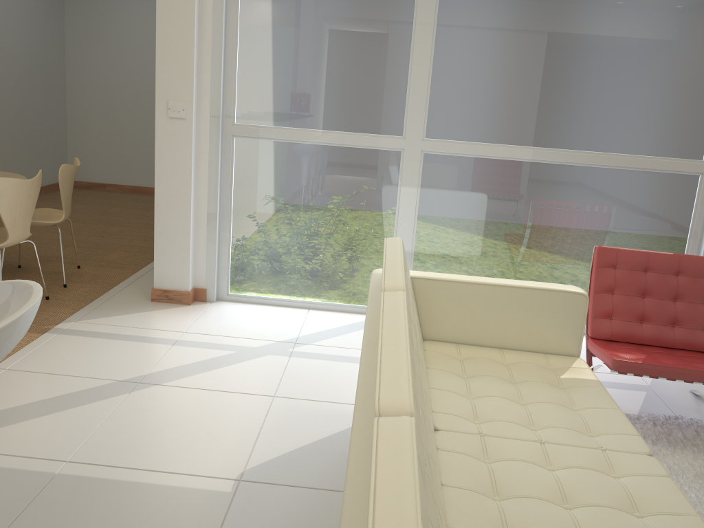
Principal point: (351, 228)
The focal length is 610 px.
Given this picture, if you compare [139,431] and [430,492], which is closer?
[430,492]

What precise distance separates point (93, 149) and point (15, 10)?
2.01 meters

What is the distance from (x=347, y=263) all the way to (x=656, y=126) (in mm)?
2247

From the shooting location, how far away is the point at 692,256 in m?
3.27

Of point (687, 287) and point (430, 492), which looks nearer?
point (430, 492)

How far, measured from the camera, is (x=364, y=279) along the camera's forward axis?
4328 millimetres

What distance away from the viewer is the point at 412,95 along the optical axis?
159 inches

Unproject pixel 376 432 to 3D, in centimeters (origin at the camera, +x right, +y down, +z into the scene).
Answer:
(4, 37, 109)

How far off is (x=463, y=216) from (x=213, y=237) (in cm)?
174

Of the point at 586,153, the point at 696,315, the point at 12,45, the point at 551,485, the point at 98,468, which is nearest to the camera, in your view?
the point at 551,485

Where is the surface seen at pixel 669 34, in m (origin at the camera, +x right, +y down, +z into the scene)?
(2.02, -1.23, 3.87)

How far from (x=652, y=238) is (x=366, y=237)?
1942 millimetres

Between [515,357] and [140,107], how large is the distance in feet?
22.9

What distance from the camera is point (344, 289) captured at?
14.3ft

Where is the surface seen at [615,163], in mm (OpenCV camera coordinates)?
(1751, -430, 4042)

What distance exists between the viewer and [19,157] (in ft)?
24.1

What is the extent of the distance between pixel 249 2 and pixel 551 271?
8.95 feet

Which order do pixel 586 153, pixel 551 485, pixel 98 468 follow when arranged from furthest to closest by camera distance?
pixel 586 153
pixel 98 468
pixel 551 485

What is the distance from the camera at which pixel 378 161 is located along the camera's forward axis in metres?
4.16

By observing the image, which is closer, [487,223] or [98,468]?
[98,468]

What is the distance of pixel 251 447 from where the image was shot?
2.62 m

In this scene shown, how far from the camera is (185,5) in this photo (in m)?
3.88

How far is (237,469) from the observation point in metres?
2.46
